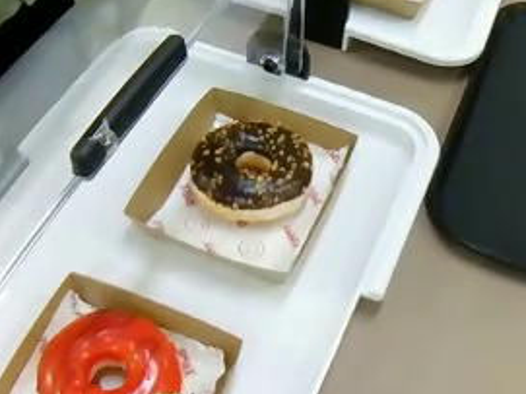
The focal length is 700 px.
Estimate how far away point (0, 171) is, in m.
0.506
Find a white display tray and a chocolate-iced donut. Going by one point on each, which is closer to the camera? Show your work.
White display tray: at (449, 32), depth ≈ 68.9 cm
Chocolate-iced donut: at (251, 167), depth ≈ 52.5 cm
Compare the depths: 52.5 < 68.9
Closer: chocolate-iced donut
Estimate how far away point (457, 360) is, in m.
0.477
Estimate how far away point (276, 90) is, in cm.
59.7
